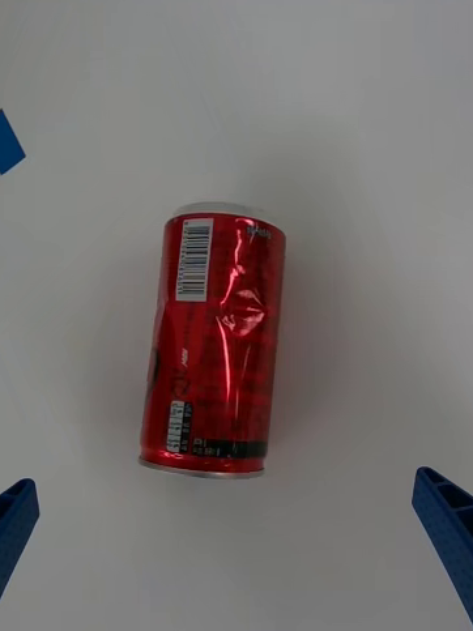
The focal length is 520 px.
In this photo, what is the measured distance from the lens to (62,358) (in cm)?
26.5

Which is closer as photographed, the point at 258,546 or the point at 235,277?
the point at 235,277

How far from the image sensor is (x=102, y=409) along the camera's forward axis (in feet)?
0.83

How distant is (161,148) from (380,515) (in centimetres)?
20.6

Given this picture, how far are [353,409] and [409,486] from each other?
39mm

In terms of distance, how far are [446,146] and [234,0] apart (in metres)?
0.14

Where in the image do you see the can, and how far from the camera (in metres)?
(213, 342), 0.191 metres

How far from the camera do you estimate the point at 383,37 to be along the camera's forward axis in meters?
0.25

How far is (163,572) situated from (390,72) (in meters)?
0.26

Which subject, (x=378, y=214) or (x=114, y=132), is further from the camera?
(x=114, y=132)

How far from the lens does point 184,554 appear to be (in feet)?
0.76

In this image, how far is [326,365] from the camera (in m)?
0.23

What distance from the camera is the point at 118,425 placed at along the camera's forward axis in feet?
0.82

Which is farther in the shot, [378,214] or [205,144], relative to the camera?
[205,144]

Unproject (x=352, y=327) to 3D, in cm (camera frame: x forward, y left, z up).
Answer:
(23.0, -5.1, -0.5)

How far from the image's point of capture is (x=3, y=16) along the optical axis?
31.4 centimetres

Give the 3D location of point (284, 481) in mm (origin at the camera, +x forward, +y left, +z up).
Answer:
(226, -21, -74)

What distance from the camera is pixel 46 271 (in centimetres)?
27.6
